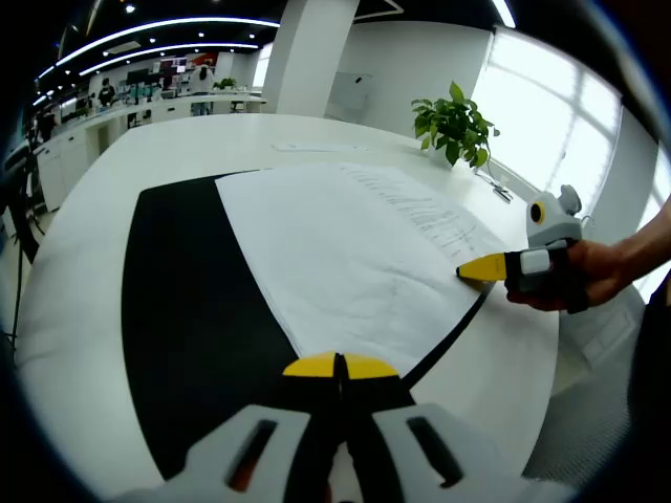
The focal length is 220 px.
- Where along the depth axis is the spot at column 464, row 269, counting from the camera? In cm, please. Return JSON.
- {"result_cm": 19.0}
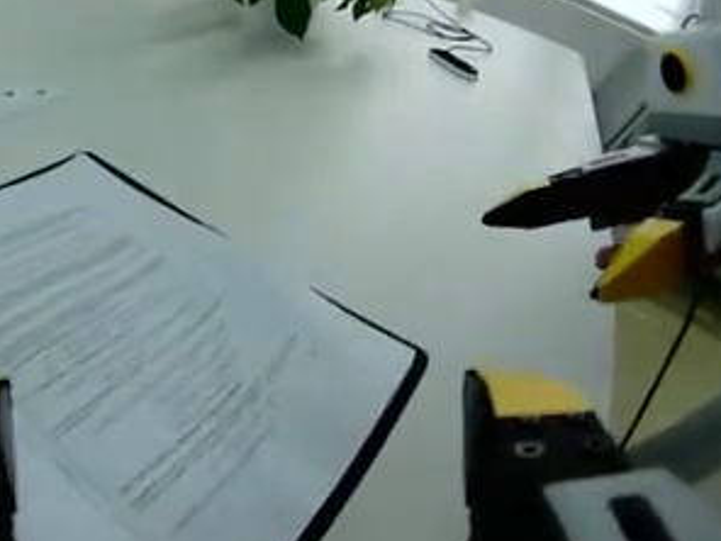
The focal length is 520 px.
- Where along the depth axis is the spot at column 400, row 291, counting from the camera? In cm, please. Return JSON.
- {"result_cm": 37.9}
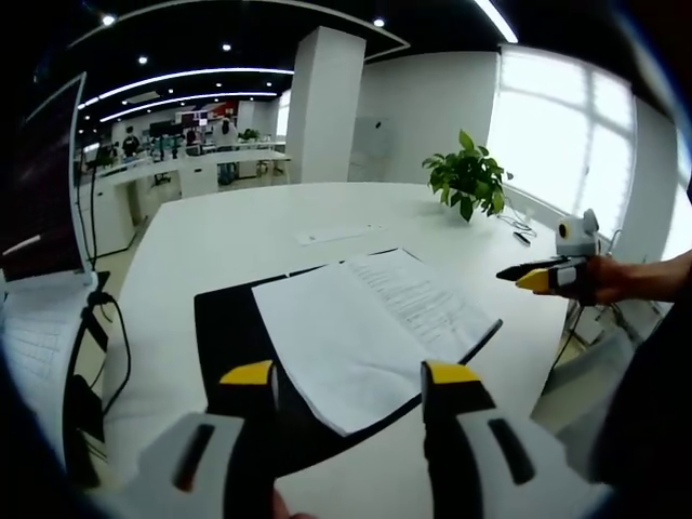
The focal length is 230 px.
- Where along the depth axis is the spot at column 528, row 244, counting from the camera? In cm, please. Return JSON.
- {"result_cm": 80.7}
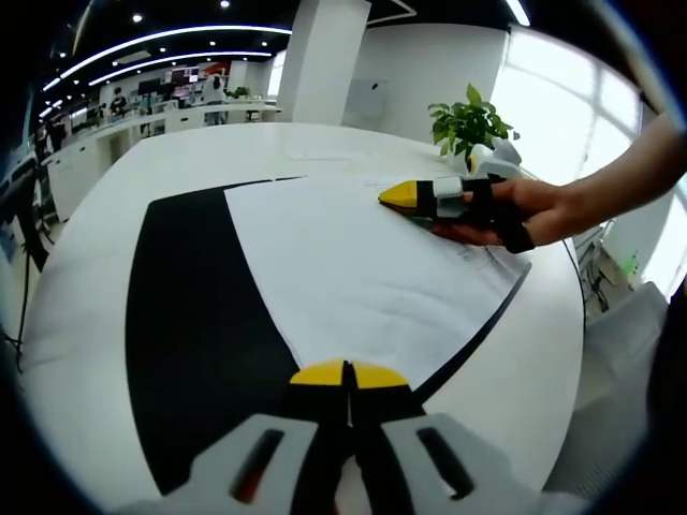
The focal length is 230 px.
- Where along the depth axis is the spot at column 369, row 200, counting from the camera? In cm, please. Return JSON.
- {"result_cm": 29.4}
